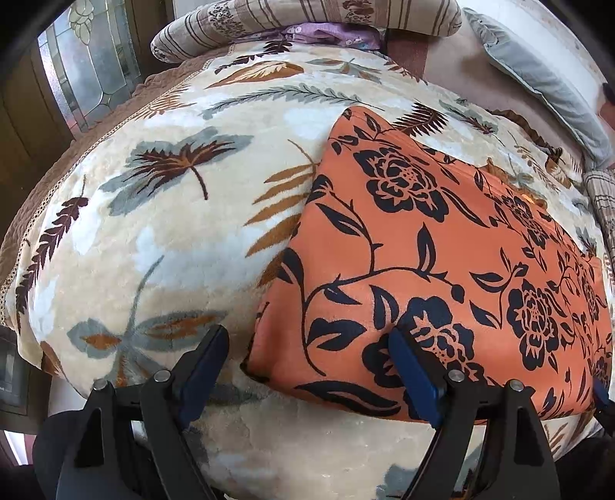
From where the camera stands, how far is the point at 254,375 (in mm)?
101

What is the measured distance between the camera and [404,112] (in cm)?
28.2

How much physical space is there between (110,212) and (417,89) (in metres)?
0.548

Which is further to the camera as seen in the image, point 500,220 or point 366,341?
point 500,220

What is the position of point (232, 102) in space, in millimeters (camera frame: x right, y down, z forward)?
(-102, -224, 258)

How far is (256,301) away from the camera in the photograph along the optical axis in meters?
0.131

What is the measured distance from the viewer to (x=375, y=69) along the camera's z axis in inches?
14.22

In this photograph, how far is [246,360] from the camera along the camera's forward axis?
102 millimetres

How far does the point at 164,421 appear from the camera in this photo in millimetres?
48

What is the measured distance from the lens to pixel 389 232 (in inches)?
5.25

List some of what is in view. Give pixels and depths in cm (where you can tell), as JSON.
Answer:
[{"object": "purple cloth", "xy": [327, 32]}, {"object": "cream blanket", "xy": [153, 239], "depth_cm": 14.8}, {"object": "leaded glass panel", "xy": [88, 73]}, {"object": "orange floral garment", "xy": [441, 269], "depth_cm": 12.7}, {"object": "striped bolster", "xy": [288, 10]}, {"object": "grey pillow", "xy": [538, 69]}]

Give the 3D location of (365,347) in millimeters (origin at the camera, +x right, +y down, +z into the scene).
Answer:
(28, 41, 108)

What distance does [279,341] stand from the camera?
102 mm

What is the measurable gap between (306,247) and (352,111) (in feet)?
0.527

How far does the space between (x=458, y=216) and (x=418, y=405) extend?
0.138 m

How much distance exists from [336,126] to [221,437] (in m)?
0.250

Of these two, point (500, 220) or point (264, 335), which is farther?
point (500, 220)

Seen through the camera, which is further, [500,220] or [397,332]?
[500,220]
